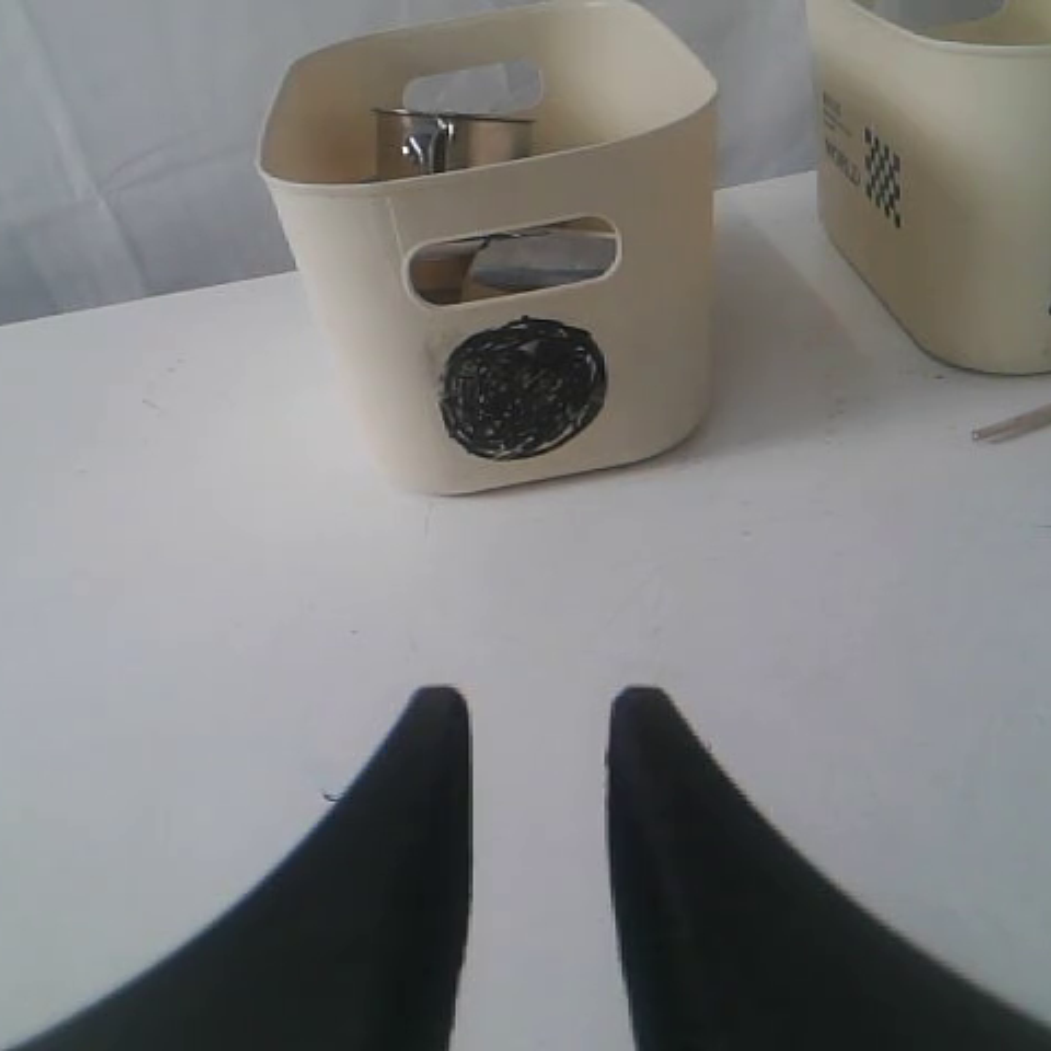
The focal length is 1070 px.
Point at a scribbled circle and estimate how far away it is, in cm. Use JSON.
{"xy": [524, 382], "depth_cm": 43.3}
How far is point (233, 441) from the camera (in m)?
0.547
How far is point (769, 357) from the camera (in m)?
0.537
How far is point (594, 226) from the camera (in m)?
0.484
